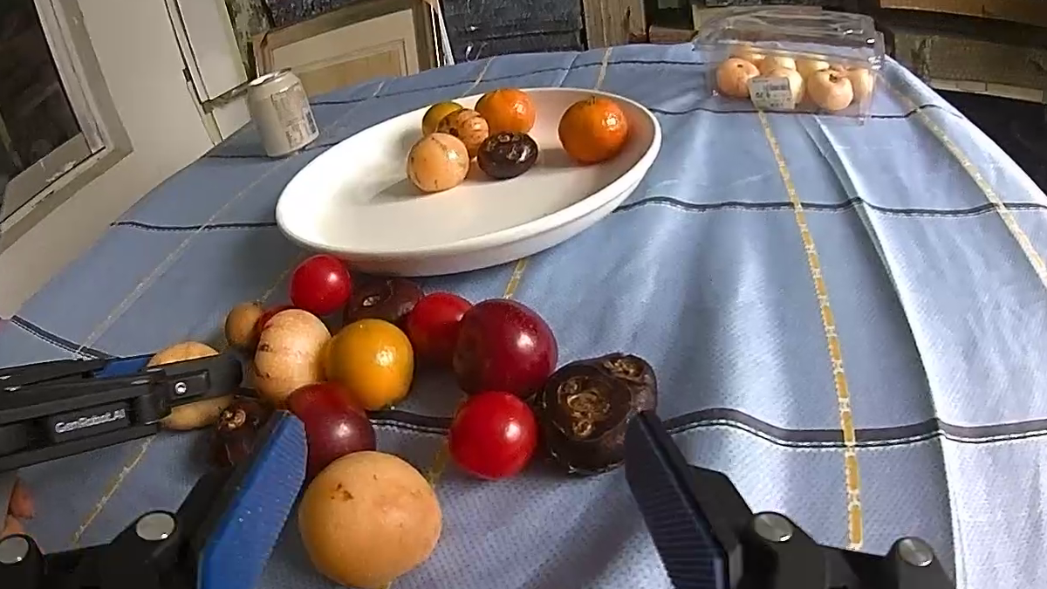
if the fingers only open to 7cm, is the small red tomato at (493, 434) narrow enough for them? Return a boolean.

true

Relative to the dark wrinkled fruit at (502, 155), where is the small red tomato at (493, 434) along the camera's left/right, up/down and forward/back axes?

1.7cm left, 13.5cm down, 17.9cm back

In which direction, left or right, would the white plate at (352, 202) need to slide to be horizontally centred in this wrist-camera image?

right

